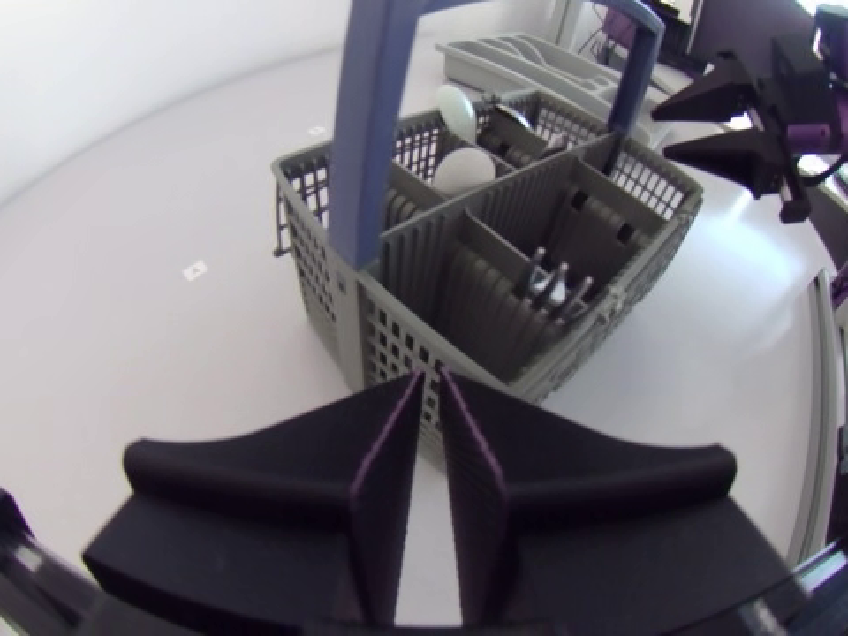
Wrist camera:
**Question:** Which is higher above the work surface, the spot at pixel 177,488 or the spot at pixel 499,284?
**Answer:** the spot at pixel 177,488

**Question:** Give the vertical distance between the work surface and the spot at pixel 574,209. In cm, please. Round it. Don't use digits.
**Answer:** eight centimetres

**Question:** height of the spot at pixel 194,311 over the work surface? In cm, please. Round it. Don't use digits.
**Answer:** zero centimetres

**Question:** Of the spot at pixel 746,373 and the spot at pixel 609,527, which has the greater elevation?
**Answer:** the spot at pixel 609,527

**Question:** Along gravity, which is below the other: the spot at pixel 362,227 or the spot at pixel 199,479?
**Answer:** the spot at pixel 362,227

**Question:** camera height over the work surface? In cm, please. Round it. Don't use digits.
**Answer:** twenty-two centimetres

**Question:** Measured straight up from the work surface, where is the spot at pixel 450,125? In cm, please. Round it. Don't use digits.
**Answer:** eleven centimetres

